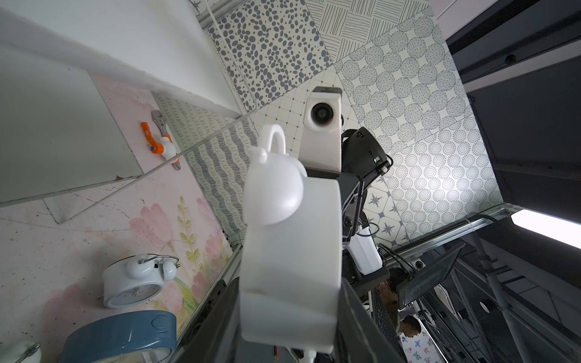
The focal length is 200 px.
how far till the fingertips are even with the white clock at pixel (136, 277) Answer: 0.150 m
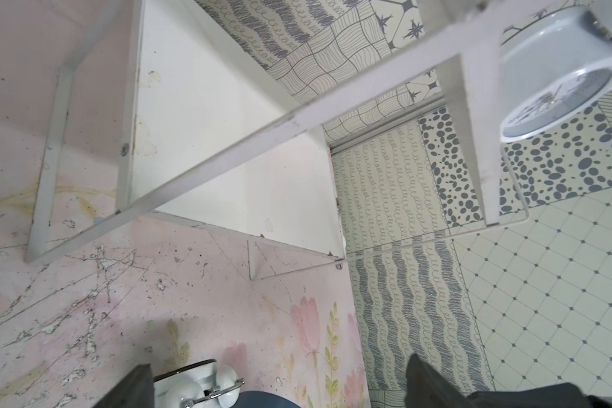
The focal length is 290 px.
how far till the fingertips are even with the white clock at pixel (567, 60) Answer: 0.147 m
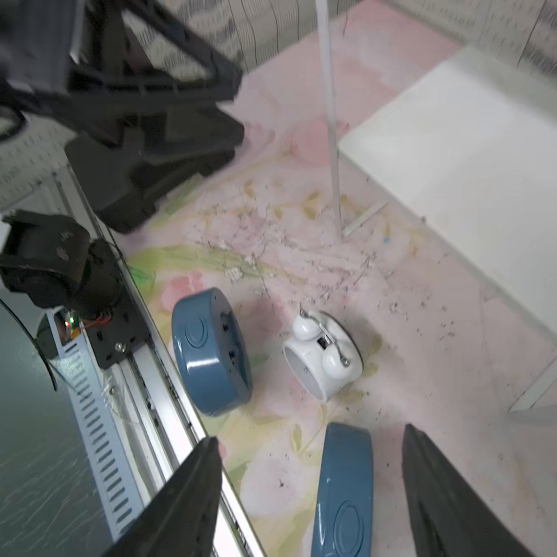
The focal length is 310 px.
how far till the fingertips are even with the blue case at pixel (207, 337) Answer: 0.166 m
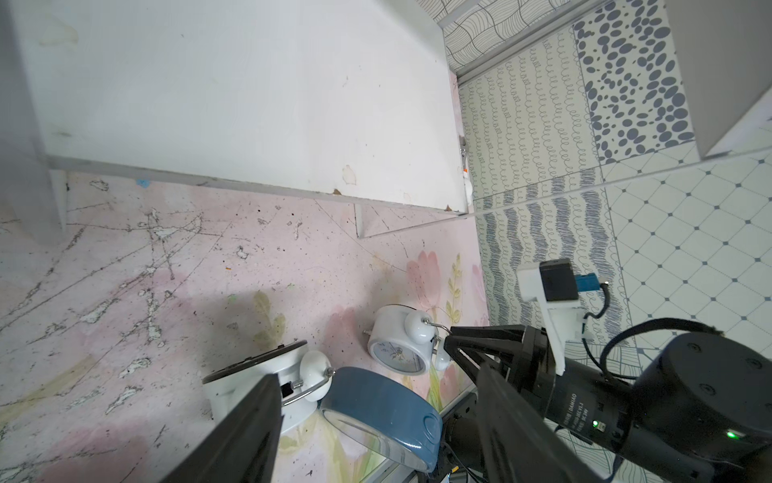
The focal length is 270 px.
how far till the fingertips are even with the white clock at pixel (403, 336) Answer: 0.169 m
